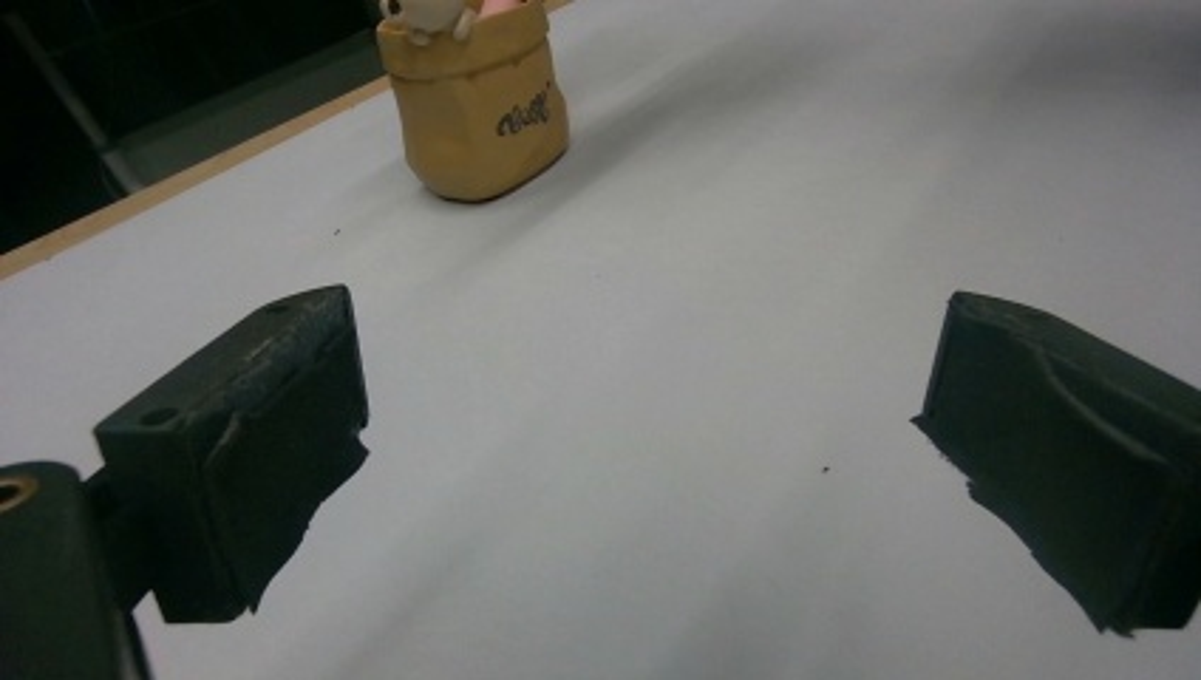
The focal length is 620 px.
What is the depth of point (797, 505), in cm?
15.7
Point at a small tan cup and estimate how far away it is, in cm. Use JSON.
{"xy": [482, 106], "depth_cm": 27.1}
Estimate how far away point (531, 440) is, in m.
0.186
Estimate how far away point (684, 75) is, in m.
0.381
